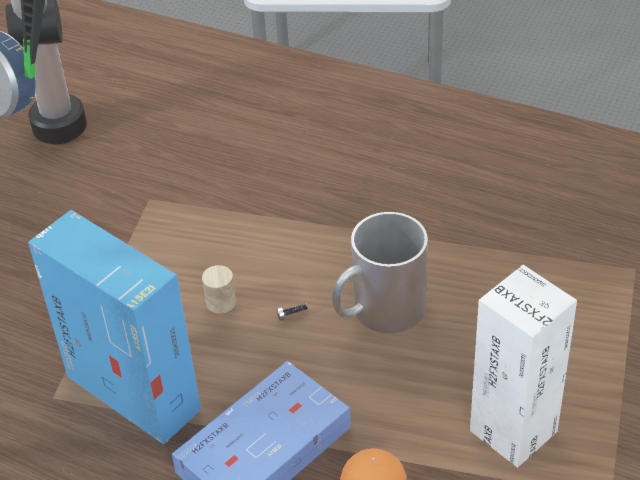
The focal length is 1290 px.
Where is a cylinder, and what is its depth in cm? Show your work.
Position in the image: (219, 289)
Edge pixels: (215, 266), (222, 312)
Apparent size = √((222 − 215)² + (312 − 266)²) = 47 px
True size ≈ 5.4 cm
Depth = focal length × true size / apparent size = 1290 × 5.4 / 47 = 148.2 cm
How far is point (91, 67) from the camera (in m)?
1.845
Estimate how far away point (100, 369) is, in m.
1.369
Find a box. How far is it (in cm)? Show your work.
Position in the image: (520, 363)
Edge pixels: (475, 359), (565, 373)
Apparent size = √((565 − 475)² + (373 − 359)²) = 91 px
True size ≈ 9.2 cm
Depth = focal length × true size / apparent size = 1290 × 9.2 / 91 = 130.4 cm
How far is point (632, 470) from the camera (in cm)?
133.1
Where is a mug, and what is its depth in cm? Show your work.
Position in the image: (386, 285)
Edge pixels: (369, 328), (407, 215)
Apparent size = √((407 − 369)² + (328 − 215)²) = 119 px
True size ≈ 13.9 cm
Depth = focal length × true size / apparent size = 1290 × 13.9 / 119 = 150.7 cm
